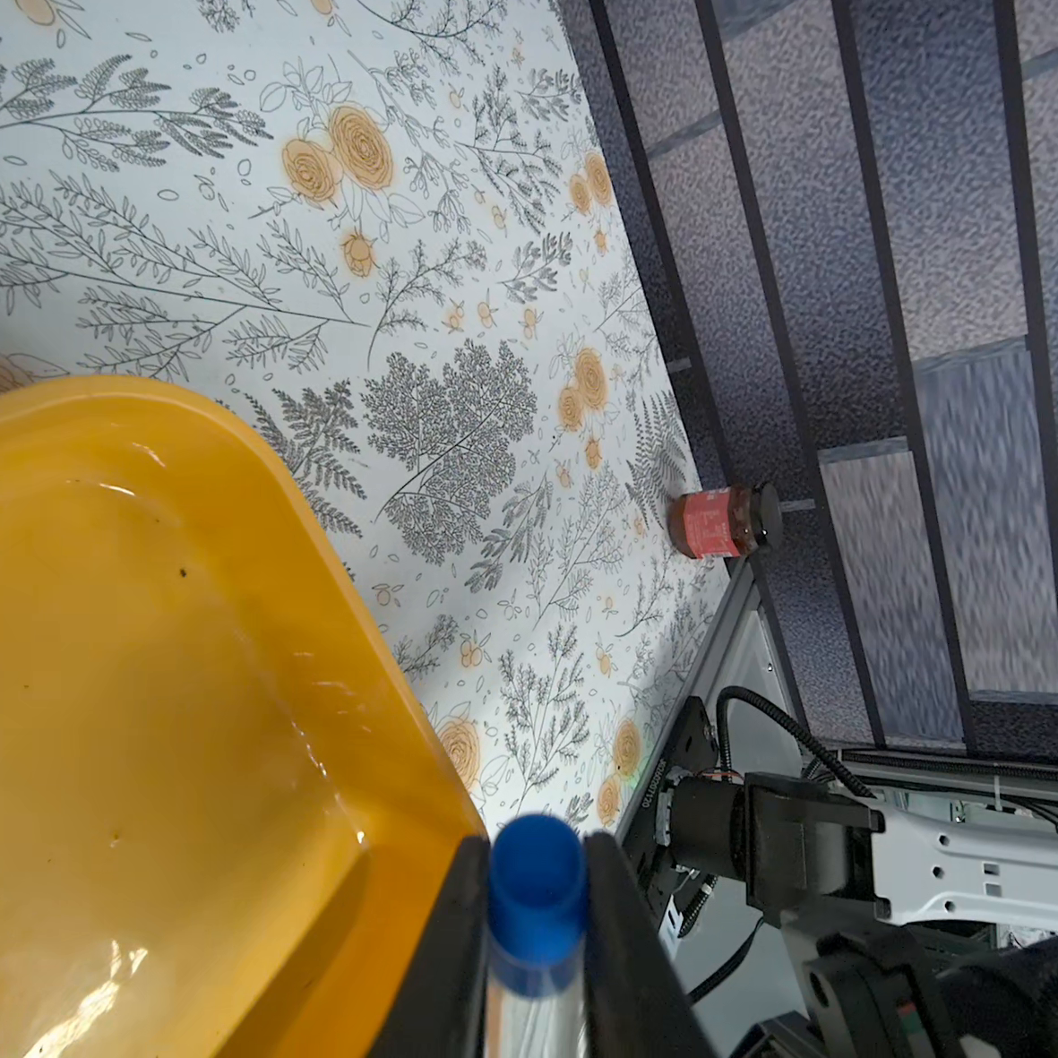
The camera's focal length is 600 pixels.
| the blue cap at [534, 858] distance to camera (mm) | 83 |
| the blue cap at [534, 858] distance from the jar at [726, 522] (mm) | 454 |
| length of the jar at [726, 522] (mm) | 92 |
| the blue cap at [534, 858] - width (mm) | 13 |
